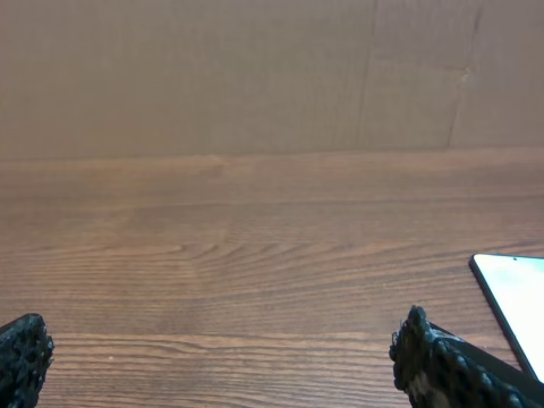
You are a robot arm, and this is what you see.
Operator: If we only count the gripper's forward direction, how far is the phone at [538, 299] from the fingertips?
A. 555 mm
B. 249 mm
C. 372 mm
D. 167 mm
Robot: D
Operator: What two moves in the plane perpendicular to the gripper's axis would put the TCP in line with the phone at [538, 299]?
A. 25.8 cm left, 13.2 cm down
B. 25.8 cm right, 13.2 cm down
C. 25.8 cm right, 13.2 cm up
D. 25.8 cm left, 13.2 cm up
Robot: B
